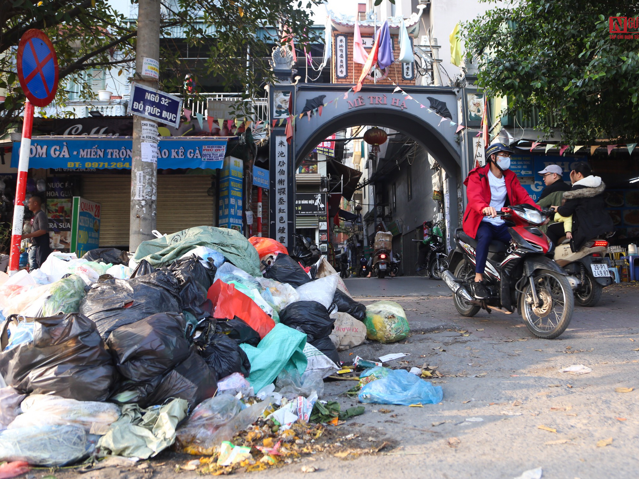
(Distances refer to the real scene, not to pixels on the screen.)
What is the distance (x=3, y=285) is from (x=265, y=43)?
7078 millimetres

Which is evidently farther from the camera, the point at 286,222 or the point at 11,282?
the point at 286,222

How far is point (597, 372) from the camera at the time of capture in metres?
3.11

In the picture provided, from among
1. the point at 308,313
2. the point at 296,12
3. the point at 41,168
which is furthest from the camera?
the point at 41,168

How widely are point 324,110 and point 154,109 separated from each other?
27.5 ft

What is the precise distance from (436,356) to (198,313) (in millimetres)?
1858

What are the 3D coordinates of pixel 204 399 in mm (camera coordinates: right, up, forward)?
(-562, -785, 2442)

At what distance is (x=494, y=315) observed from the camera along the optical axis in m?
5.72

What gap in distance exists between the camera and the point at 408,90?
44.2ft

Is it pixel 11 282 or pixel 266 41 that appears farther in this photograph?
pixel 266 41

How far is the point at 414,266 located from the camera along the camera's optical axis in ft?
65.2

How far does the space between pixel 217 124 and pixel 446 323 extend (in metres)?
7.29

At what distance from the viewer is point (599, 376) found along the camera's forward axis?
3031mm

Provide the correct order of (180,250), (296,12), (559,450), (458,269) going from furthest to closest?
(296,12) → (458,269) → (180,250) → (559,450)

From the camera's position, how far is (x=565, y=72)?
7730mm

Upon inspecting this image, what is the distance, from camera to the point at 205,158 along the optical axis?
9746 mm

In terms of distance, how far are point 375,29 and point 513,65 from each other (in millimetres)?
7079

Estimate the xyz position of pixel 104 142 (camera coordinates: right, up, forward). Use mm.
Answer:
(-4190, 1890, 9768)

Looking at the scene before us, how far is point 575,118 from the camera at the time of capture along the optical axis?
8.82 m

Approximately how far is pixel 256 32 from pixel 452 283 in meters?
5.45

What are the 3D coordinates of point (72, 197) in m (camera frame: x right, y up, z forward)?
(-5.27, 0.90, 10.71)

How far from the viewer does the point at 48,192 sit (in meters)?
10.6

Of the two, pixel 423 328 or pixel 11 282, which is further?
pixel 423 328
